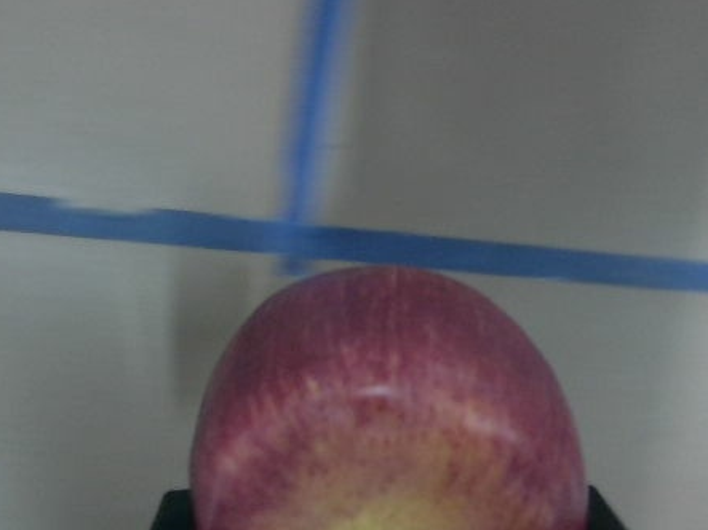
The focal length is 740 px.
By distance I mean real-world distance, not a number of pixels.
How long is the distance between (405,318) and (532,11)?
129 mm

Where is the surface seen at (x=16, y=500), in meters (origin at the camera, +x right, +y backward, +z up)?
(-0.098, -0.212, -0.069)

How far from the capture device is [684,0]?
22.2cm

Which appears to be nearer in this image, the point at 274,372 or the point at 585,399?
the point at 274,372

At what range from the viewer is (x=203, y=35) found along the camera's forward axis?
196 millimetres

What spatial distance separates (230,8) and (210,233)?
62 mm

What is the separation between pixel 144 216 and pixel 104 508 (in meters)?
0.089

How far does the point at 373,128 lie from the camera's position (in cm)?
21.1

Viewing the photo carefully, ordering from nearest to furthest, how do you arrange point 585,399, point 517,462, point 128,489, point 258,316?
point 517,462 → point 258,316 → point 128,489 → point 585,399

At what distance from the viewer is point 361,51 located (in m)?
0.206

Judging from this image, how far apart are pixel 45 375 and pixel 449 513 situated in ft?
0.453

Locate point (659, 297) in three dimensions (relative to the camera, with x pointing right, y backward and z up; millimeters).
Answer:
(97, -240, -10)

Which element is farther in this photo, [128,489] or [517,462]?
[128,489]

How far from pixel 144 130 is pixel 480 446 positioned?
0.131 m

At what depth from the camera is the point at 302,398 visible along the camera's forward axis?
11.3cm

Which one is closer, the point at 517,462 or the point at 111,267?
the point at 517,462

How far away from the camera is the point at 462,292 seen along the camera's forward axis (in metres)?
0.135

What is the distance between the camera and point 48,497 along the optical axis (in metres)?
0.214

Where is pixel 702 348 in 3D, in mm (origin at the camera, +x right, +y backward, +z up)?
(113, -248, -27)

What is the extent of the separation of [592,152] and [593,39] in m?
0.033

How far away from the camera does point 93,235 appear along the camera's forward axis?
201mm

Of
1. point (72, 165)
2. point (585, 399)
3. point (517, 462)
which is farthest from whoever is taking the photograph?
point (585, 399)

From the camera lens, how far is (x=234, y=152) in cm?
20.4
